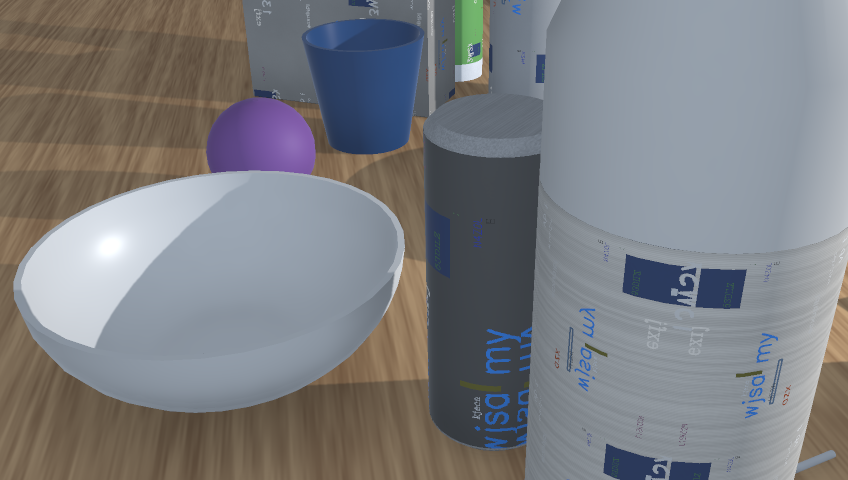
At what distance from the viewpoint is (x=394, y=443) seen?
35.3 cm

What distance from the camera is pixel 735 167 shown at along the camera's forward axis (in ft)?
0.570

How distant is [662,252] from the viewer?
0.187 meters

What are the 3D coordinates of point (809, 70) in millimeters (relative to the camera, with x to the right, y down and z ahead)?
(74, -32, 166)

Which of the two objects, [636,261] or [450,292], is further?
[450,292]

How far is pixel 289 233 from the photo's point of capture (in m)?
0.457

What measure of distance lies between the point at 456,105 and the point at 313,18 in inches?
15.67

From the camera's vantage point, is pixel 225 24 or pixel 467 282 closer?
pixel 467 282

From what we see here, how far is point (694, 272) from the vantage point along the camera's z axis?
18.6cm

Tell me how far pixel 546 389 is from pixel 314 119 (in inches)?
19.13

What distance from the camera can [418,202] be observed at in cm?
54.9

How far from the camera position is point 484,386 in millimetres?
328

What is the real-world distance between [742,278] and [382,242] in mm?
247

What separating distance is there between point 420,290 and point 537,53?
0.266 m

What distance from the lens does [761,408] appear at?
20.5cm

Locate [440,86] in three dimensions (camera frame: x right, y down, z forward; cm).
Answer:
(1.3, -12.2, 69.2)

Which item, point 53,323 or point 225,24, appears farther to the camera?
point 225,24
